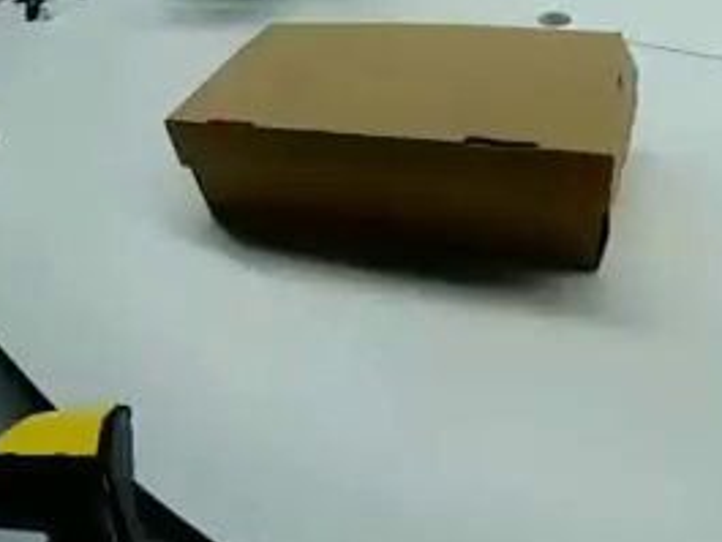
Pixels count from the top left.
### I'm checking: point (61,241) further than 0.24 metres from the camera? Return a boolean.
true

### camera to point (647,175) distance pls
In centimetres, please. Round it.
approx. 38 centimetres

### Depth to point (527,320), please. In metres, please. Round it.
approx. 0.32 metres

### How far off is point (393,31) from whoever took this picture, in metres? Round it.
approx. 0.41 metres

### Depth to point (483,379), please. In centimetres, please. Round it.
approx. 30 centimetres

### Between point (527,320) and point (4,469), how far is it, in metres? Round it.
approx. 0.29 metres

